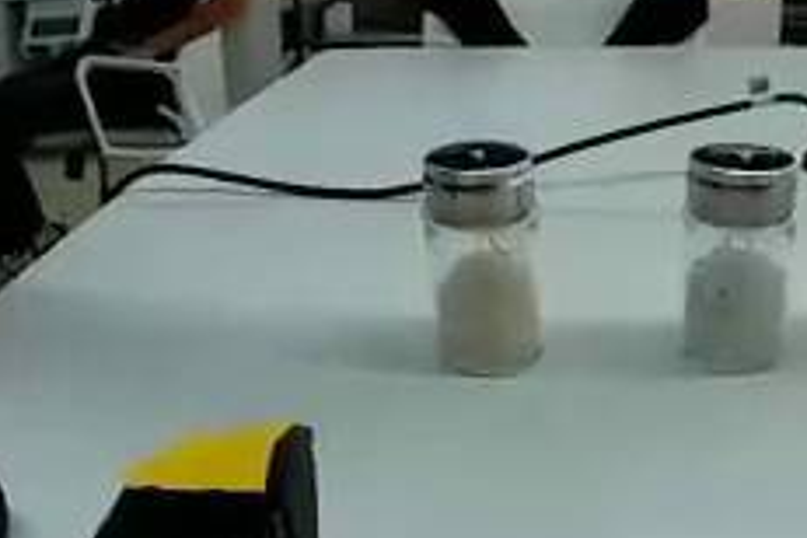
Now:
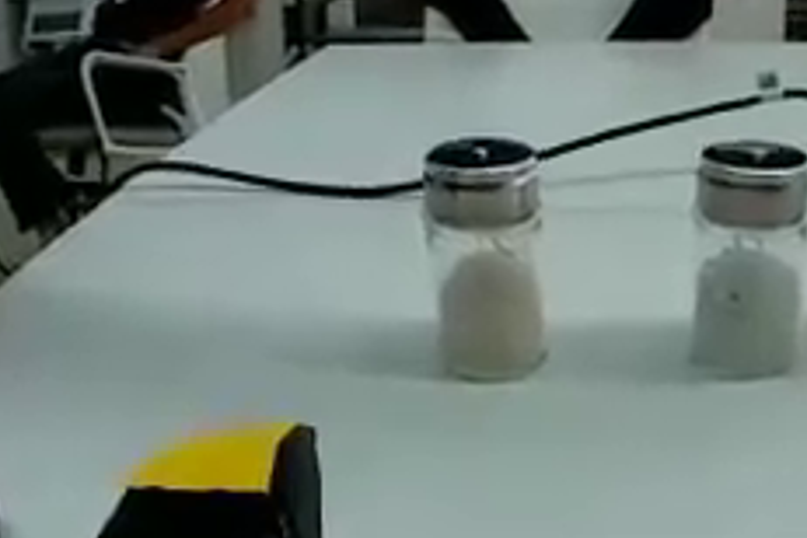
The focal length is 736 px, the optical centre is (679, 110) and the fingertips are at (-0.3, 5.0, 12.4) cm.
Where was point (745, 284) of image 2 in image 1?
[733, 282]
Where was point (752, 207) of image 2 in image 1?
[741, 208]
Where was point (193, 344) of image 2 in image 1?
[195, 342]
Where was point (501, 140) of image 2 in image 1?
[497, 143]
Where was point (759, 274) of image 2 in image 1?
[747, 272]
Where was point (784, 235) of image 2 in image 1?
[771, 235]
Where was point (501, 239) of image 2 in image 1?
[497, 239]
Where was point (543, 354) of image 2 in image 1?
[538, 351]
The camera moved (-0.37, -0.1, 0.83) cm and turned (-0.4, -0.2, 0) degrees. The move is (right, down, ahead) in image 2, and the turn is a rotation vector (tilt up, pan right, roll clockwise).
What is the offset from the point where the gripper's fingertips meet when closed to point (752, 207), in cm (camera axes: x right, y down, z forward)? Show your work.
Match in image 1: (741, 208)
Lens distortion: too large to triangulate
Depth ≈ 27.2 cm
Right of the camera = (x − centre x) × depth / focal length = (752 − 679) × 27.2 / 736 = 2.7 cm
Down from the camera = (y − centre y) × depth / focal length = (207 − 110) × 27.2 / 736 = 3.6 cm
From the fingertips = (right, down, depth) − fingertips = (2.7, 3.6, 27.2) − (-0.3, 5.0, 12.4) = (3.0, -1.4, 14.8) cm
If I closed now, would that point be between the fingertips? no
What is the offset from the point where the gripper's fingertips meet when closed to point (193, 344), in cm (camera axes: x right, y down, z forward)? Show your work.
Match in image 1: (195, 342)
Lens distortion: too large to triangulate
Depth ≈ 27.0 cm
Right of the camera ≈ -22.2 cm
Down from the camera ≈ 10.7 cm
From the fingertips = (right, down, depth) − fingertips = (-22.2, 10.7, 27.0) − (-0.3, 5.0, 12.4) = (-21.9, 5.7, 14.6) cm
If I closed now, would that point be between the fingertips? no
